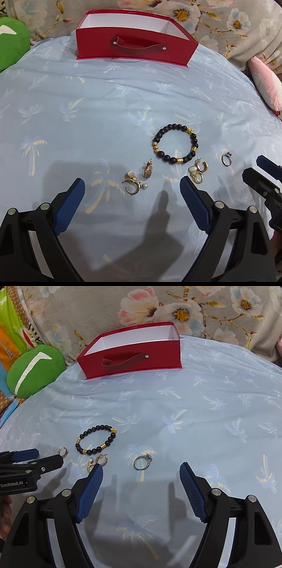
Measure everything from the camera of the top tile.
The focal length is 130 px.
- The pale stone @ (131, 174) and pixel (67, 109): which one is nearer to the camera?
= pale stone @ (131, 174)
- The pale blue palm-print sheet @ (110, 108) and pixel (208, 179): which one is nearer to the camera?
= pixel (208, 179)
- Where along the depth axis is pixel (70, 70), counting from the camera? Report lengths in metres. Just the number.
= 0.232
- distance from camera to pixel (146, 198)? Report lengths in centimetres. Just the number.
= 12.7
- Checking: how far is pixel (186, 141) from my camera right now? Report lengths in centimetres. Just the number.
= 17.9
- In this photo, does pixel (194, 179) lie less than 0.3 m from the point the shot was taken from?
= Yes
